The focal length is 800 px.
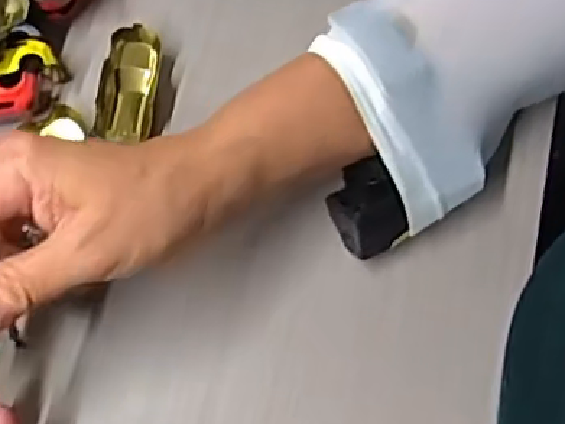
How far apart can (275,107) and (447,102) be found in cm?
8.4

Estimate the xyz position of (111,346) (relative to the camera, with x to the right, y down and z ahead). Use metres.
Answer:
(-0.080, 0.063, 0.369)

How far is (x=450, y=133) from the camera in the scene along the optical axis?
0.379 meters

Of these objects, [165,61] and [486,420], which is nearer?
[486,420]

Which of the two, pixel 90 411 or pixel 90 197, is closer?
pixel 90 197

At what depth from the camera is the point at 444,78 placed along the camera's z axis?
1.205 feet

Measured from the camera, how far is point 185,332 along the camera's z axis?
0.374m

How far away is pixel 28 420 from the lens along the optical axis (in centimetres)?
35.5

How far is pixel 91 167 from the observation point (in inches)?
11.94

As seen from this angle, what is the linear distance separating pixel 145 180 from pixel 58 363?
4.44 inches

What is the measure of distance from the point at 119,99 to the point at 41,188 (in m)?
0.128

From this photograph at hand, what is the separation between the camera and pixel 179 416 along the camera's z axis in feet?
1.184

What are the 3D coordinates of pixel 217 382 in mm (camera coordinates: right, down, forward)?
(-30, 79, 369)

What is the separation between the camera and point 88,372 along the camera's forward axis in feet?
1.198

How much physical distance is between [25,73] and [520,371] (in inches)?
10.26

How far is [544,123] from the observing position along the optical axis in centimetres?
41.7

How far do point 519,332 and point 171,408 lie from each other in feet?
0.506

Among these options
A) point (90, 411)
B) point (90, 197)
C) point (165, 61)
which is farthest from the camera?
point (165, 61)

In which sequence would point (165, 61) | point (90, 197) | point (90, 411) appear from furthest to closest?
point (165, 61)
point (90, 411)
point (90, 197)

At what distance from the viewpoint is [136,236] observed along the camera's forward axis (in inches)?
11.96

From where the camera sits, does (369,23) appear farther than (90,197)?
Yes

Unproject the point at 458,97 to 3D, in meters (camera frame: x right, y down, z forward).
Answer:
(0.080, -0.052, 0.375)
